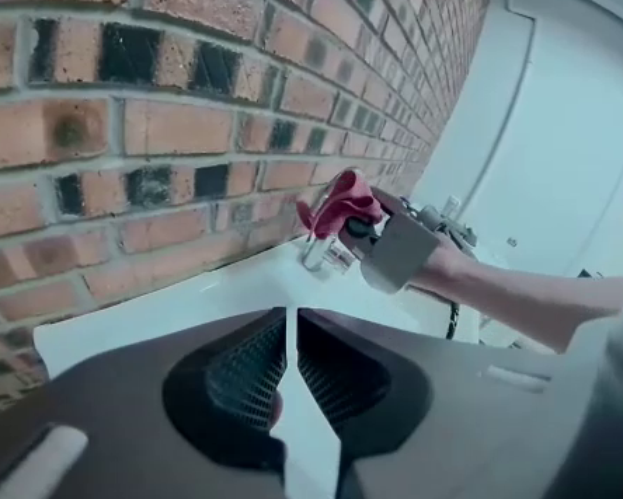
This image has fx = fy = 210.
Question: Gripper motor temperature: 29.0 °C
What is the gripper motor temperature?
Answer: 29.0 °C

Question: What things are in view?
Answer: A brick-patterned wall, a white sink with a faucet, a pinkish-red cloth, a person's arm with a handheld device, and gripper jaws in front.

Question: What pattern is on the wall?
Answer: Brick pattern

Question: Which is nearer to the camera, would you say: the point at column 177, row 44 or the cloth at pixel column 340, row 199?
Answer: The point at column 177, row 44 is in front.

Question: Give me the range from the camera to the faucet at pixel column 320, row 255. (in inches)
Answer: About 18.2 inches from the camera.

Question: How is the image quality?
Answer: Somewhat soft, with a bluish tint

